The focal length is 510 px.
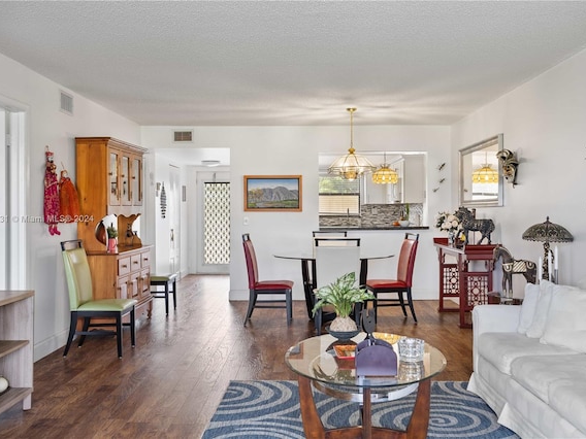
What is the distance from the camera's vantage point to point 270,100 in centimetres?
560

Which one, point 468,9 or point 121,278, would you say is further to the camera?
point 121,278

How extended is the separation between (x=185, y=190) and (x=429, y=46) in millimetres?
7100

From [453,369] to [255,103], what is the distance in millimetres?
3446

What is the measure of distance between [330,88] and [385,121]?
203cm

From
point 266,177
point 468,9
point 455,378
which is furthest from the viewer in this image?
point 266,177

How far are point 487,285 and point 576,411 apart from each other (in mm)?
3478

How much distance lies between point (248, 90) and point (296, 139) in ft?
7.19

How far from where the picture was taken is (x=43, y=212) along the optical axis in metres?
4.64

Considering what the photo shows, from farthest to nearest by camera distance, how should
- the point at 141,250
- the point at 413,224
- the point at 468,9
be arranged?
1. the point at 413,224
2. the point at 141,250
3. the point at 468,9

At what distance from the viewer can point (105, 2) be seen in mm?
3023

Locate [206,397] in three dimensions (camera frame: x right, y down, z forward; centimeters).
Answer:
(-58, 121, 349)

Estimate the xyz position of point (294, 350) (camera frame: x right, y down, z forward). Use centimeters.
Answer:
(1, 74, 290)

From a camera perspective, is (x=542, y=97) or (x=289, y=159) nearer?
(x=542, y=97)

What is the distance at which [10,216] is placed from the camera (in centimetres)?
432

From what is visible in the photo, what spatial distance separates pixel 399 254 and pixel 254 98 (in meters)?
2.84

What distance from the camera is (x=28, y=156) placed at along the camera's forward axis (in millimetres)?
4370

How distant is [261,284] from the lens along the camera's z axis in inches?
227

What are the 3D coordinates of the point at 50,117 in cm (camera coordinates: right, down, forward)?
(-225, -94, 475)

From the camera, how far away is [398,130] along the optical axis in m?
7.25

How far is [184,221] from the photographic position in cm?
1011

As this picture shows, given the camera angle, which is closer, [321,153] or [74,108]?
[74,108]

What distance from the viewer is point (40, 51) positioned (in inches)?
155
